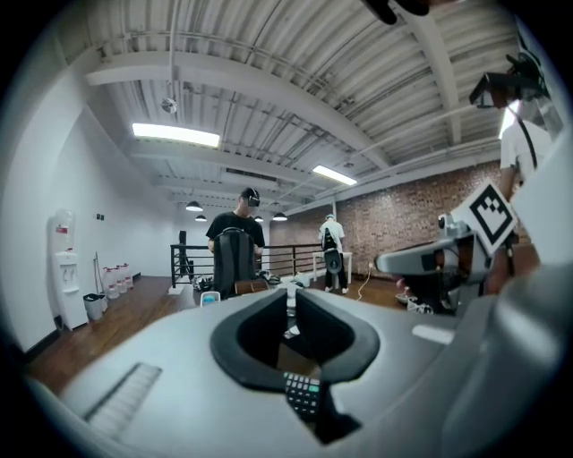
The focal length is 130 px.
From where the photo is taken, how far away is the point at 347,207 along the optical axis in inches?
153.67

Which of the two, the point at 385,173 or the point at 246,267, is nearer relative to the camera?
the point at 246,267

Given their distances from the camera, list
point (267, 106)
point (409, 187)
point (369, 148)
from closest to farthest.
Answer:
point (267, 106) → point (369, 148) → point (409, 187)

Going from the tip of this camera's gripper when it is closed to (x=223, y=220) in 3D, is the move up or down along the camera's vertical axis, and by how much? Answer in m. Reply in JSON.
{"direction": "up", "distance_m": 0.076}

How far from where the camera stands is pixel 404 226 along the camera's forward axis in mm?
2475

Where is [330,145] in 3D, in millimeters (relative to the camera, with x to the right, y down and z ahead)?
(878, -1557, 2388)

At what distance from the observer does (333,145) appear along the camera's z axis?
238.7cm

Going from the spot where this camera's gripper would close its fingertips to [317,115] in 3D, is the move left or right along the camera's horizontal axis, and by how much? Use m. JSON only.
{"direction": "right", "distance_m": 0.365}

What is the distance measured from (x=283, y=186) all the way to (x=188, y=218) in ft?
13.50

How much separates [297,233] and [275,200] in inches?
67.54

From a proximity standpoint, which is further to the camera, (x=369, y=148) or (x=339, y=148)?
(x=339, y=148)

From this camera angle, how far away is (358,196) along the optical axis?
3579 millimetres

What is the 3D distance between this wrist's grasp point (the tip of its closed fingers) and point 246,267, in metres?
0.80

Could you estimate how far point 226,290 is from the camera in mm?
720

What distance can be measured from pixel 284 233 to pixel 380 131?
517.7 cm

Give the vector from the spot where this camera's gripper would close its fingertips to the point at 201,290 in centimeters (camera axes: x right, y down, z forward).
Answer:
(-59.9, 41.5, 67.5)

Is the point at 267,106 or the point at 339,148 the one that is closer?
the point at 267,106

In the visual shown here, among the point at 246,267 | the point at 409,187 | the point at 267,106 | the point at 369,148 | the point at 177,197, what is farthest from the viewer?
the point at 177,197

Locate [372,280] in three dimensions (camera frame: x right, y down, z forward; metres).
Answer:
(2.154, 1.455, 2.910)

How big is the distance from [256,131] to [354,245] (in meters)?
3.71

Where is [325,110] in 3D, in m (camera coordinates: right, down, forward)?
(0.498, -1.459, 1.393)

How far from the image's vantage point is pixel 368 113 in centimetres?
150.2

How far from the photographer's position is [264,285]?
0.77 metres

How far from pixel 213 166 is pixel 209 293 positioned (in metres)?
3.45

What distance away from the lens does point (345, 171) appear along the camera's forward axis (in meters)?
3.35

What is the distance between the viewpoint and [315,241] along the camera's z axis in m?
4.83

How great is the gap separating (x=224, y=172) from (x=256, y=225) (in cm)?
237.7
